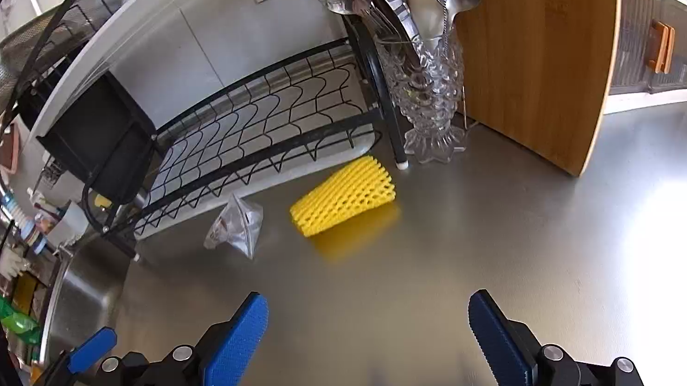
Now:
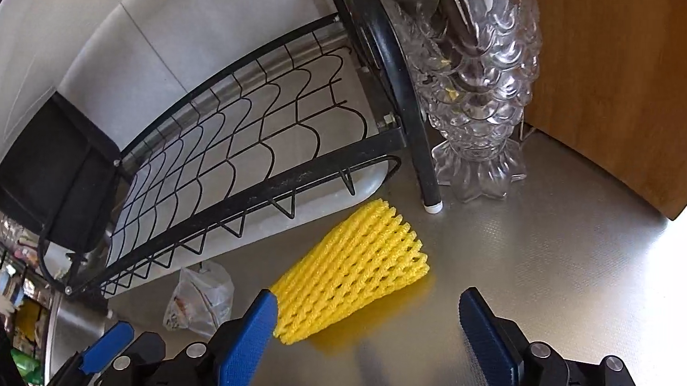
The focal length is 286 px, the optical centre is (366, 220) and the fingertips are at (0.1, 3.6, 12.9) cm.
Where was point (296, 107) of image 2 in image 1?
[315, 103]
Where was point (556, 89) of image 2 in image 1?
[488, 95]
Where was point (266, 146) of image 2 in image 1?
[295, 125]
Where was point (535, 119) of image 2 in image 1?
[477, 115]
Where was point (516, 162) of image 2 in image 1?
[458, 140]
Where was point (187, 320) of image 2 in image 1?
[227, 235]
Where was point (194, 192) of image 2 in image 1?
[237, 154]
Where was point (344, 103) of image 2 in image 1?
[349, 101]
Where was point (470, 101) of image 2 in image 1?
[419, 96]
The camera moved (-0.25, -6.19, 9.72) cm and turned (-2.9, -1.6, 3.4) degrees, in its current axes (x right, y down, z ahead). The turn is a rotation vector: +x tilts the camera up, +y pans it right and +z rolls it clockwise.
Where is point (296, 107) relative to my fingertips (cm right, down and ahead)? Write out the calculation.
In image 1: (315, 103)
Lens distortion: small
With the camera's turn undone = (315, 103) rotated by (2.9, 1.6, -3.4) degrees = (315, 89)
Parallax in x = 315 - 296 = 19 px
Pixels from centre = 315 - 366 = -51 px
Depth = (focal length * move right - pixels from centre * move ahead) / parallax = (286 * (-0.25) - (-51) * 9.72) / 19 = (-71.5 - (-495.72)) / 19 = 424.22 / 19 = 22.3 cm
Right of the camera: about -5.9 cm
Down from the camera: about -9.6 cm
From the fingertips = (right, down, depth) - fingertips = (-5.9, -9.6, 22.3) - (0.1, 3.6, 12.9) = (-6.0, -13.2, 9.4) cm
Between the fingers? no
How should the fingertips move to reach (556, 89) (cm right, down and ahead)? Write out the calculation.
In image 1: (488, 95)
Lens distortion: too large to triangulate
Depth by eye: about 13.9 cm
Right of the camera: about 12.3 cm
Down from the camera: about -8.4 cm
From the fingertips = (right, down, depth) - fingertips = (12.3, -8.4, 13.9) - (0.1, 3.6, 12.9) = (12.2, -12.0, 1.0) cm
Between the fingers? no
